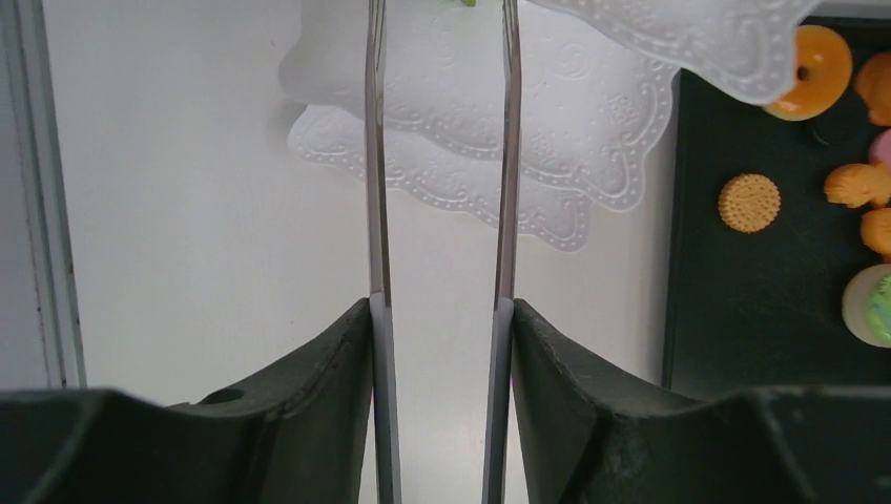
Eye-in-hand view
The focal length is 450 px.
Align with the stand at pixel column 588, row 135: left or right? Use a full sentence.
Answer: The lateral correction needed for the stand at pixel column 588, row 135 is to the right.
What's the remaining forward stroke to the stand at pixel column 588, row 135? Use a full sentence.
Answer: Ignoring sideways offset, the stand at pixel column 588, row 135 is ahead of the fingertips along the tool axis by 0.128 m.
